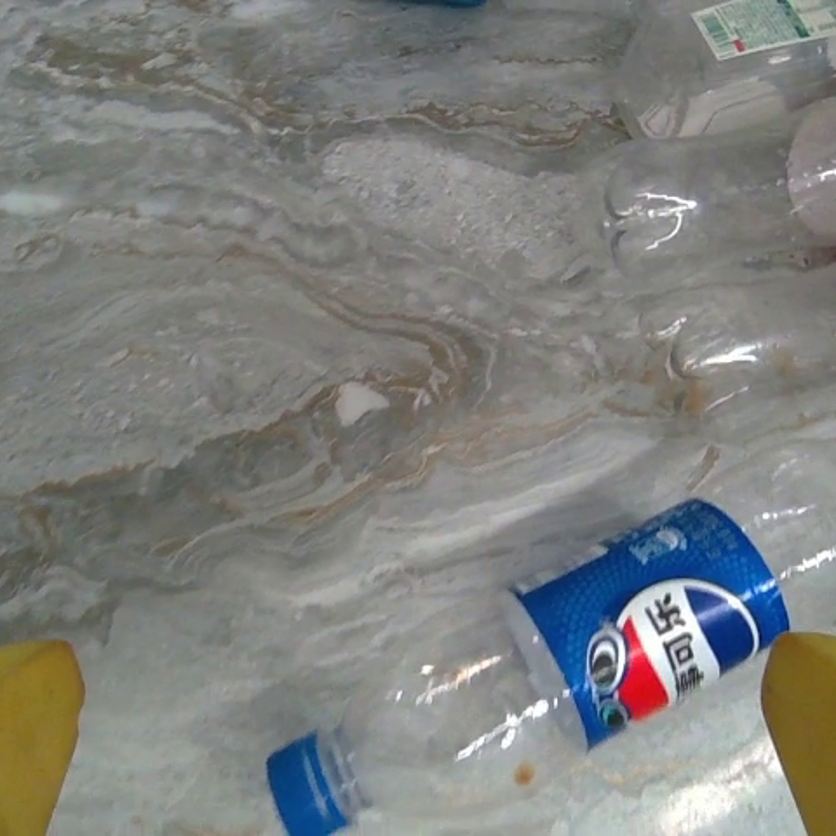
Q1. The blue-labelled bottle near [514, 683] — how much sideways and how much up or down to line up? Spell it out.
A1. right three centimetres; down ten centimetres

Q2. What lateral offset separates the label near [676, 601] from the gripper's fingertips? Spell it out.
A2. right eight centimetres

